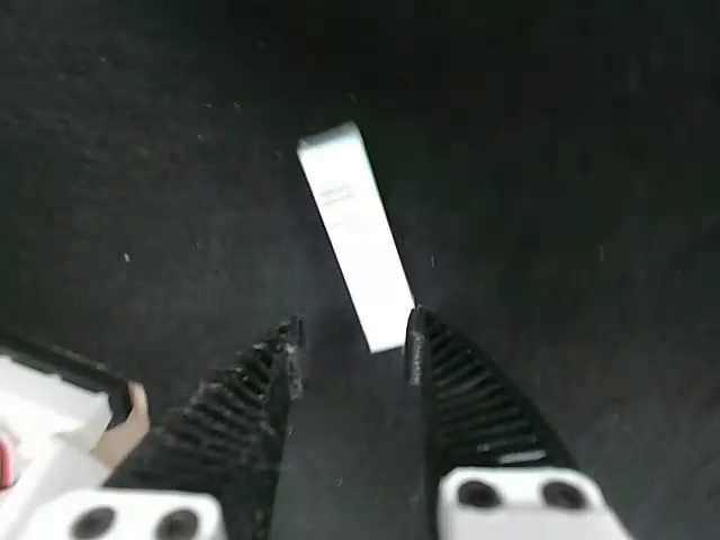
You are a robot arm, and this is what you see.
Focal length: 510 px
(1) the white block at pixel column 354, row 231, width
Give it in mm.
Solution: 17 mm.
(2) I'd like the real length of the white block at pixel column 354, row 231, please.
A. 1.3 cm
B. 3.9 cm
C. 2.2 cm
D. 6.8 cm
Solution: D
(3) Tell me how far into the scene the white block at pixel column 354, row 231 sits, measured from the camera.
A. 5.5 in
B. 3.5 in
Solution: A
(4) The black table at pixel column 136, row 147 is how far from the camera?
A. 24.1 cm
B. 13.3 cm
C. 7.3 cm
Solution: B
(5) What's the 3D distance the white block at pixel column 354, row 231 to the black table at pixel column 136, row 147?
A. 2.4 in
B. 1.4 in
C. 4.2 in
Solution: A
